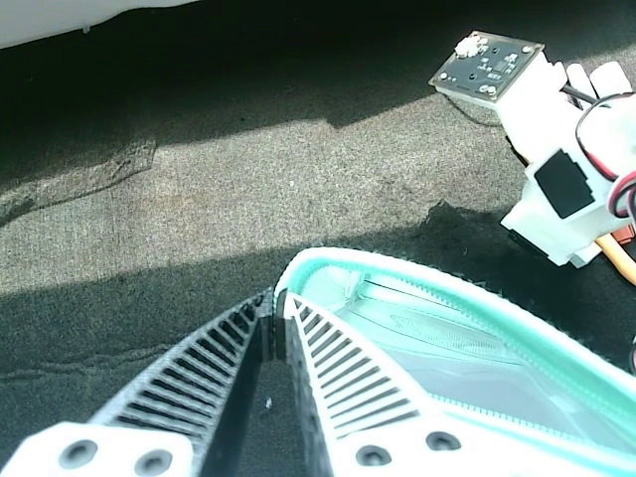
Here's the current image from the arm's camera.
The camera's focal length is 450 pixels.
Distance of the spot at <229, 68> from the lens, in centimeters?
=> 27.8cm
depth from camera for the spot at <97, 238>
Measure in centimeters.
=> 27.6cm
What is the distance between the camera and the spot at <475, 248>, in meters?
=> 0.271m
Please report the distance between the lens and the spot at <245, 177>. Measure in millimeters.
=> 276mm
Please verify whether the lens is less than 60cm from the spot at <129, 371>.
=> Yes
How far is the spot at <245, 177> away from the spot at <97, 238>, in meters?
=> 0.097m
